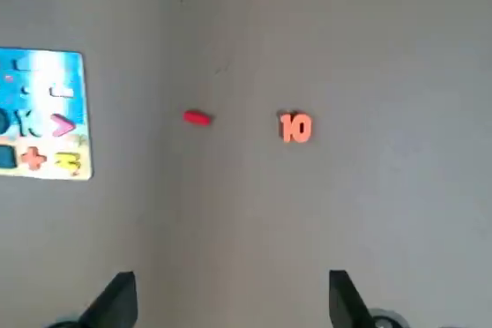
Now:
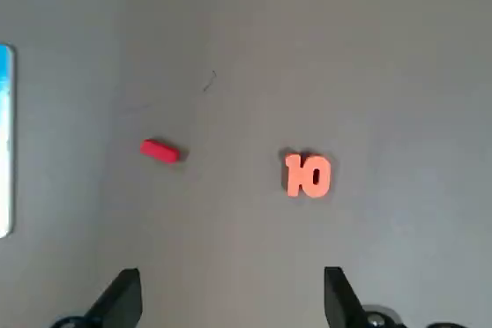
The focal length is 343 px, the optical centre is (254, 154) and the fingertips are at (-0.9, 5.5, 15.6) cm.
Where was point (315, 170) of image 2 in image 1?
[301, 124]
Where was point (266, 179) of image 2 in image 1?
[267, 132]
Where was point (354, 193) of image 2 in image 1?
[328, 137]
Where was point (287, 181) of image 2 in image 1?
[283, 132]
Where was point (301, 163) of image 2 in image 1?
[291, 119]
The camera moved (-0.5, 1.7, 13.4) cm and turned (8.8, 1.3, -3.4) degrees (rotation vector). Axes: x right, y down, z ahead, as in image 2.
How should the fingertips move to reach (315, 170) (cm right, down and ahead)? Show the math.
In image 1: (301, 124)
Lens distortion: small
Corrected for the turn = (301, 124) rotated by (-8.8, -1.3, 3.4) degrees = (293, 179)
Disparity in x = 293 - 315 = -22 px
Pixels from centre = 293 - 254 = 39 px
Depth = (focal length · move right - pixels from centre · move ahead) / disparity = (343 · (-0.5) - 39 · 13.4) / (-22) = (-171.5 - 522.6) / (-22) = -694.1 / (-22) = 31.6 cm
Right of the camera = (x - centre x) · depth / focal length = (315 - 254) · 31.6 / 343 = 5.6 cm
Down from the camera = (y - centre y) · depth / focal length = (170 - 154) · 31.6 / 343 = 1.5 cm
Offset = (right, down, depth) - fingertips = (5.6, 1.5, 31.6) - (-0.9, 5.5, 15.6) = (6.5, -4.0, 16.0) cm
Between the fingers? no
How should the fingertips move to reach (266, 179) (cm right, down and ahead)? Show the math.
In image 1: (267, 132)
Lens distortion: small
Corrected for the turn = (267, 132) rotated by (-8.8, -1.3, 3.4) degrees = (259, 185)
Disparity in x = 259 - 266 = -7 px, too small to triangulate
Estimated depth ≈ 30.8 cm
Right of the camera = (x - centre x) · depth / focal length = (266 - 254) · 30.8 / 343 = 1.1 cm
Down from the camera = (y - centre y) · depth / focal length = (179 - 154) · 30.8 / 343 = 2.2 cm
Offset = (right, down, depth) - fingertips = (1.1, 2.2, 30.8) - (-0.9, 5.5, 15.6) = (2.0, -3.3, 15.2) cm
Between the fingers? no
